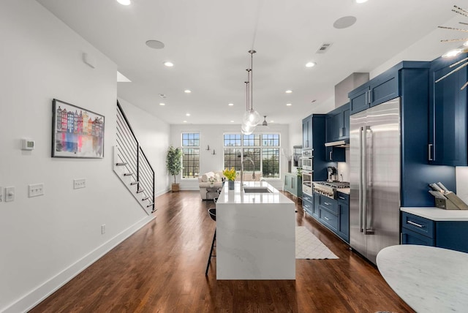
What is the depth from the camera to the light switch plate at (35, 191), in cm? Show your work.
Opposite edges: (27, 190), (43, 190)
True size across the view ≈ 16.1 cm
Size in the image = 43 - 27 = 16 px
Focal length ≈ 230 px
Depth = focal length × true size / size in the image = 230 × 16.1 / 16 = 231.4 cm
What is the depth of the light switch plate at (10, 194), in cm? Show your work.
Opposite edges: (9, 186), (9, 201)
True size across the view ≈ 13.4 cm
Size in the image = 201 - 186 = 15 px
Depth = focal length × true size / size in the image = 230 × 13.4 / 15 = 205.5 cm
